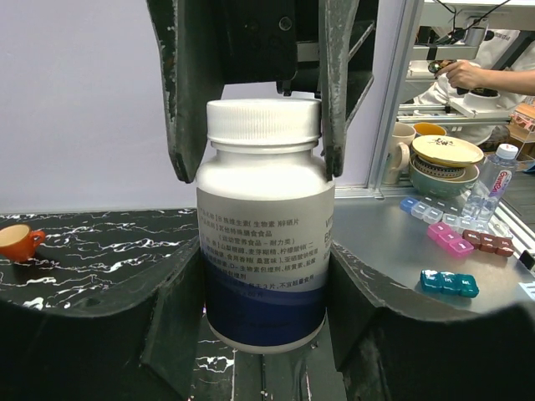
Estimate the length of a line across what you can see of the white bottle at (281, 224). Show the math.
Actual span: about 4.7 cm
Opposite edges: (198, 228), (332, 223)
Apparent span = sqrt((332 - 198)^2 + (228 - 223)^2) = 134 px
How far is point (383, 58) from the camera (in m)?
0.670
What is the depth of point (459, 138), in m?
1.231
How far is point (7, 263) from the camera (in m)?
0.627
